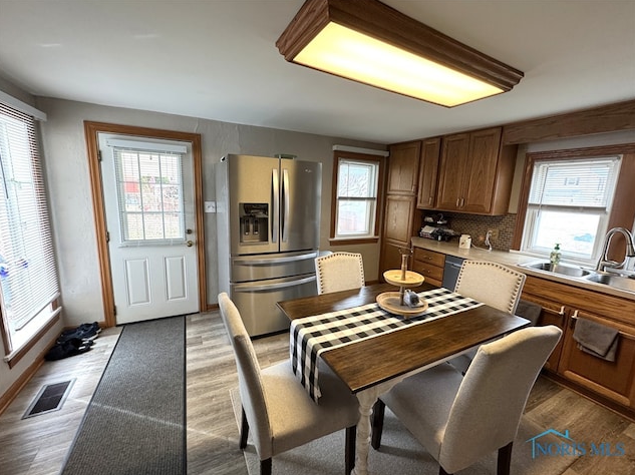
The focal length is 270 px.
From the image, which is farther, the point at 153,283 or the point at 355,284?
the point at 153,283

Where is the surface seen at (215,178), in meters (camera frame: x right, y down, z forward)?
(-1.14, -0.65, 3.02)

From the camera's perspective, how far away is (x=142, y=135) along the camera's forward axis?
2.67 meters

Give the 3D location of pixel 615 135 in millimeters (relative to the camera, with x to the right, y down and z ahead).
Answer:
(2453, -838, 2248)

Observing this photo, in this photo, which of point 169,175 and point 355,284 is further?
point 169,175

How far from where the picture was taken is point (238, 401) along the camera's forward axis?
1.90m

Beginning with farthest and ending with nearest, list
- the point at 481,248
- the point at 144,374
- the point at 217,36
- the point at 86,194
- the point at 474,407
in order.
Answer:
the point at 481,248, the point at 86,194, the point at 144,374, the point at 217,36, the point at 474,407

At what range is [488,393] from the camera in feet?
3.36

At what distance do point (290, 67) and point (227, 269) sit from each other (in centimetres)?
182

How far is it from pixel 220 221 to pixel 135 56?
5.21ft

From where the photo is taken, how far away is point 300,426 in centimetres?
120

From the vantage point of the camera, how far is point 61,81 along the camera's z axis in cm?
194

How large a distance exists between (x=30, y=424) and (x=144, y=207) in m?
1.83

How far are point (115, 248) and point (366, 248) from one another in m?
3.07

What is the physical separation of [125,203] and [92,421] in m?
1.86

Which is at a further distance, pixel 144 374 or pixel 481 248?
pixel 481 248

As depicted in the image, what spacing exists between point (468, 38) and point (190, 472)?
100 inches

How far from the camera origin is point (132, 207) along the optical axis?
2736mm

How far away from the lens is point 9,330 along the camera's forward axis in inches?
73.1

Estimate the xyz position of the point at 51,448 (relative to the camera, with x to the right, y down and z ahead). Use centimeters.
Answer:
(-149, 119, 153)

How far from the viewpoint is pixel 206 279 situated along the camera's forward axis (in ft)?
10.4

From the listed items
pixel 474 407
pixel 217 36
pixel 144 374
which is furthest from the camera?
pixel 144 374

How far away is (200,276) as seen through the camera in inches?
122
